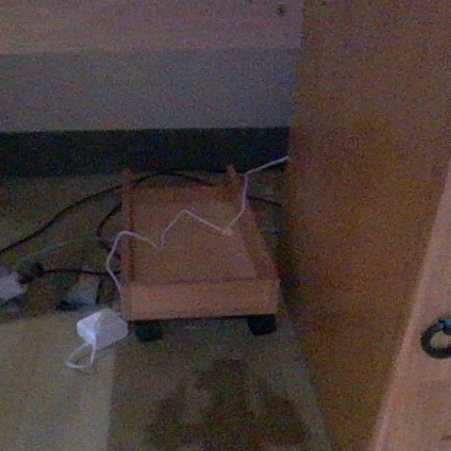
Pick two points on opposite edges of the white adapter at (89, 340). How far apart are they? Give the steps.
Physical span ≈ 11.6 cm
Endpoints: (67, 364), (116, 313)
Span in pixels = √((116 - 67)² + (364 - 313)²) = 71 px
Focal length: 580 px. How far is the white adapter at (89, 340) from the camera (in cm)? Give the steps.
Depth = focal length · physical span / span in pixels = 580 · 11.6 / 71 = 94.8 cm
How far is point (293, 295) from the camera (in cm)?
90.3
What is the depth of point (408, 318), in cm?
50.2
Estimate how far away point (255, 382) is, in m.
0.86
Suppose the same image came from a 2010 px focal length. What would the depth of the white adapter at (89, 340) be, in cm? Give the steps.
Depth = focal length · physical span / span in pixels = 2010 · 11.6 / 71 = 328.4 cm
